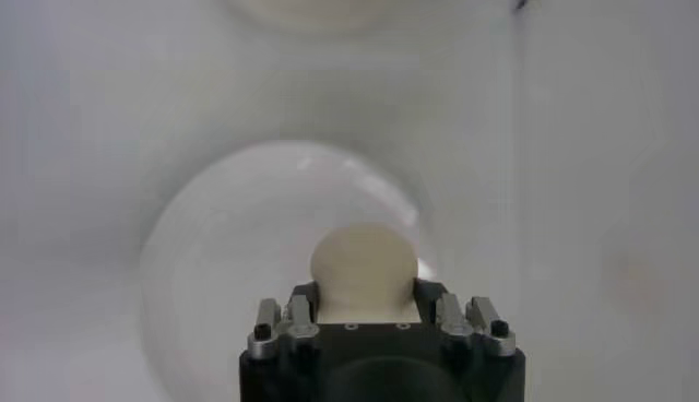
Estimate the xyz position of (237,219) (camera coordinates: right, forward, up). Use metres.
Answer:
(-0.120, 0.377, -0.012)

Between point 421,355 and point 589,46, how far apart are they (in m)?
0.433

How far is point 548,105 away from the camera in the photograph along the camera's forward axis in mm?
458

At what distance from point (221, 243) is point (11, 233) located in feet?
0.596

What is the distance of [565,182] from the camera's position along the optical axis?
0.437 metres

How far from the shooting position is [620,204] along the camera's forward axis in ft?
1.233

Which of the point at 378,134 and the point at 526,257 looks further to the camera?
the point at 526,257

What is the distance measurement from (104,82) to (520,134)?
50.2cm

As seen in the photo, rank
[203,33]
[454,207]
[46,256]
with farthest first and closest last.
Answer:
[454,207]
[203,33]
[46,256]

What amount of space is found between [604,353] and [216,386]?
1.376 ft

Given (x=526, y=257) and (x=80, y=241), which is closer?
(x=80, y=241)

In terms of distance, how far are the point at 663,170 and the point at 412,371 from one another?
35.7 cm

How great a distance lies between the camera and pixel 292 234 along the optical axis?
396 millimetres

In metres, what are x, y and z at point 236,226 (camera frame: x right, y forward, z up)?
(-0.121, 0.377, -0.020)

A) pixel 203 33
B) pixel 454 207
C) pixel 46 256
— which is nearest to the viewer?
pixel 46 256

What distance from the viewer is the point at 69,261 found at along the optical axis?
337mm

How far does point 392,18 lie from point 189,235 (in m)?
0.352

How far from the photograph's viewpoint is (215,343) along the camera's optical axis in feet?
1.209

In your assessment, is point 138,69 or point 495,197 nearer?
point 138,69

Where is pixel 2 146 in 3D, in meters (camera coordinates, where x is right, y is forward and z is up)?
(-0.320, 0.326, 0.056)

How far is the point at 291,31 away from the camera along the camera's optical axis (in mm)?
409

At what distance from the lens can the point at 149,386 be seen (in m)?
0.351

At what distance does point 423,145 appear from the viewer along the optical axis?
17.84 inches
